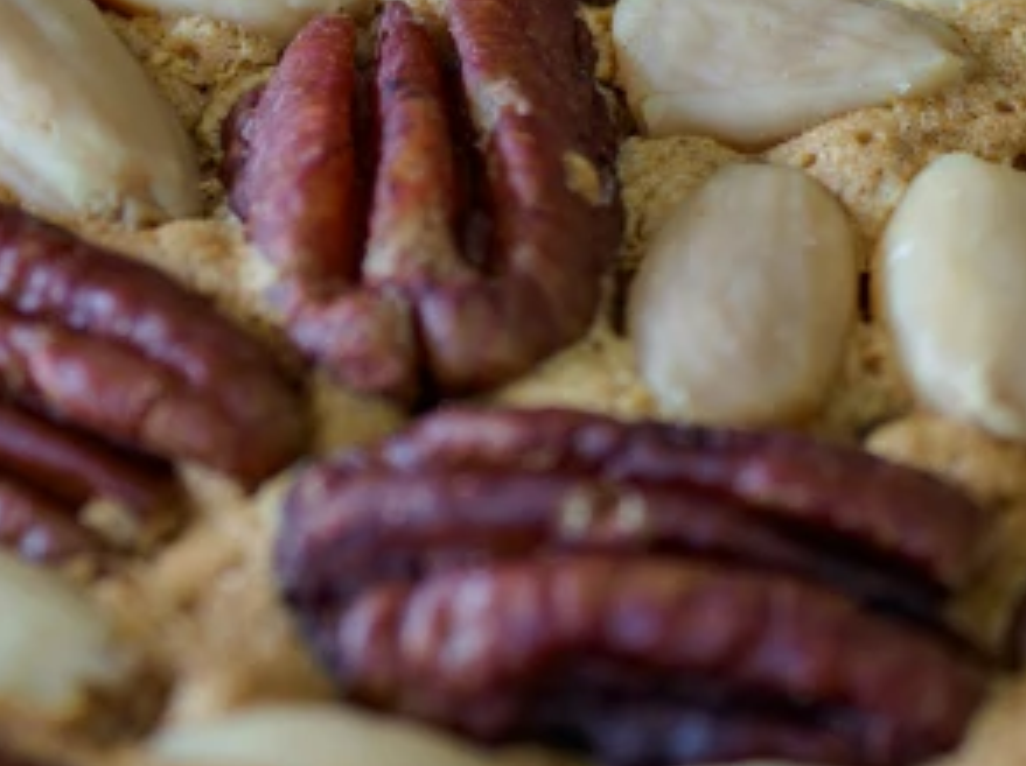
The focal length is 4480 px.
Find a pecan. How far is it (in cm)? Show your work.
Location: (635, 585)
Edge pixels: (278, 550), (978, 662)
Size in pixels = √((978 − 278)² + (662 − 550)²) = 709 px
True size ≈ 3.0 cm
Distance from the camera = focal length × true size / size in pixels = 4480 × 3.0 / 709 = 19.0 cm
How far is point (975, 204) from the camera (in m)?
0.210
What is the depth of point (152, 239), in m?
0.210
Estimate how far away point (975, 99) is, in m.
0.219
